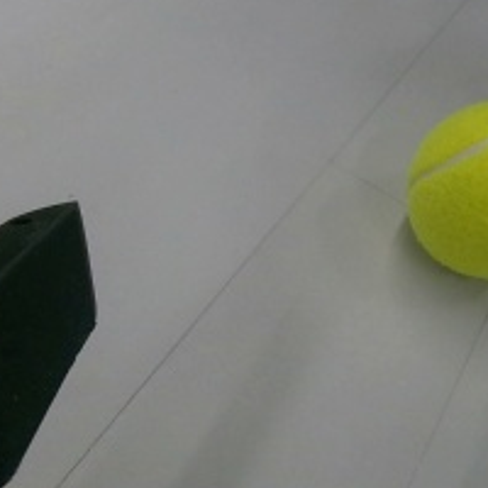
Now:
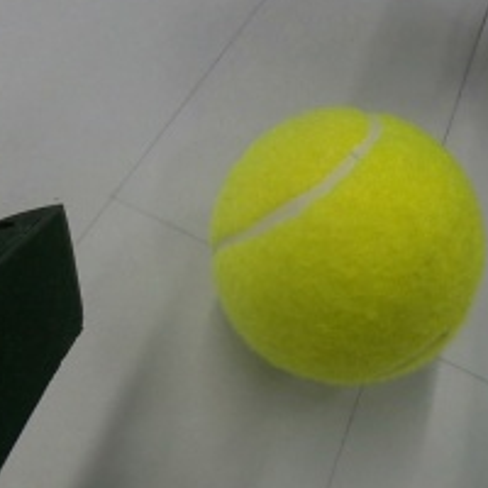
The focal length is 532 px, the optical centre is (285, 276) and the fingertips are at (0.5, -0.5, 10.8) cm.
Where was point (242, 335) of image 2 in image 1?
[420, 240]
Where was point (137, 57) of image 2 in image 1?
[341, 78]
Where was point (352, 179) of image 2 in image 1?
out of view
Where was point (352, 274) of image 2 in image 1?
out of view
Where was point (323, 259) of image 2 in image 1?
out of view
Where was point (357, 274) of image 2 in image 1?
out of view
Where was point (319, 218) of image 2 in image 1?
out of view
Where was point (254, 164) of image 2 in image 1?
[447, 128]
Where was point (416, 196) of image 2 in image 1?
out of view
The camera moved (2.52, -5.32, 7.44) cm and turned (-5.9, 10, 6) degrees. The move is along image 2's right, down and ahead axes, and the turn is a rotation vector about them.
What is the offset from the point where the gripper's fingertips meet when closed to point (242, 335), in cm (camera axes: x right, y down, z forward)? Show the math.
In image 1: (420, 240)
Lens distortion: small
Without the rotation = (420, 240) rotated by (5.9, -10, -6) degrees = (318, 177)
Shift in y = 177 - 335 = -158 px
Pixels from centre = 177 - 276 = -99 px
Depth = (focal length × move down - pixels from centre × move ahead) / shift = (532 × (-5.32) - (-99) × 7.44) / (-158) = (-2830.24 - (-736.56)) / (-158) = -2093.68 / (-158) = 13.3 cm
Right of the camera = (x - centre x) × depth / focal length = (242 - 285) × 13.3 / 532 = -1.1 cm
Down from the camera = (y - centre y) × depth / focal length = (335 - 276) × 13.3 / 532 = 1.5 cm
From the fingertips = (right, down, depth) - fingertips = (-1.1, 1.5, 13.3) - (0.5, -0.5, 10.8) = (-1.6, 2.0, 2.5) cm
Between the fingers? no
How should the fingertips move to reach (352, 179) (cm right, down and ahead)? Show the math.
In image 1: out of view, so can't triangulate
Depth ≈ 10.9 cm
Right of the camera = (x - centre x) × depth / focal length = (352 - 285) × 10.9 / 532 = 1.4 cm
Down from the camera = (y - centre y) × depth / focal length = (179 - 276) × 10.9 / 532 = -2.0 cm
From the fingertips = (right, down, depth) - fingertips = (1.4, -2.0, 10.9) - (0.5, -0.5, 10.8) = (0.9, -1.5, 0.1) cm
Between the fingers? maybe
